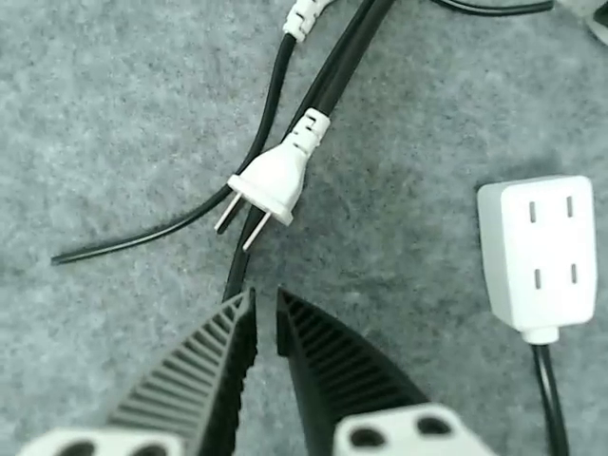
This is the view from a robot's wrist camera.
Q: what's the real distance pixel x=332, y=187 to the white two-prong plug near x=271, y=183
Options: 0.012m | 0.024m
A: 0.024m
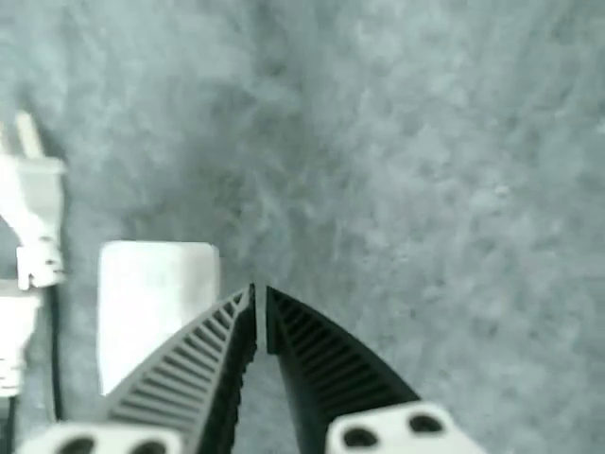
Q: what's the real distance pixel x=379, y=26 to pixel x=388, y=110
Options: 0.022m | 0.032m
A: 0.022m
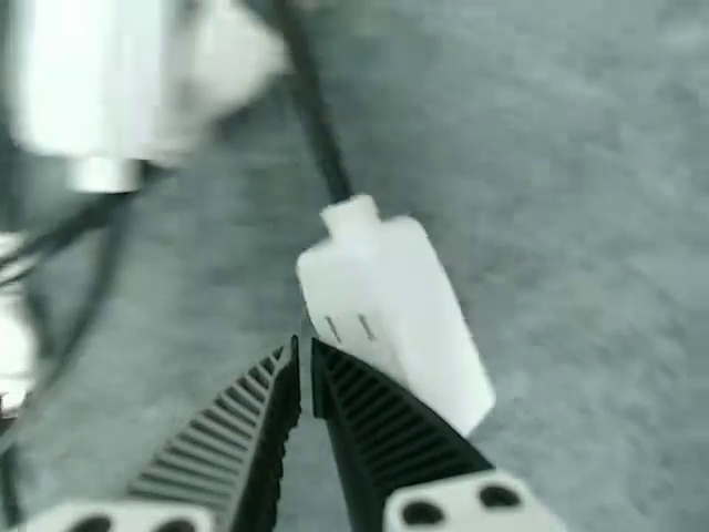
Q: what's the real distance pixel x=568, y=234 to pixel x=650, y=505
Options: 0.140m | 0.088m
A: 0.088m
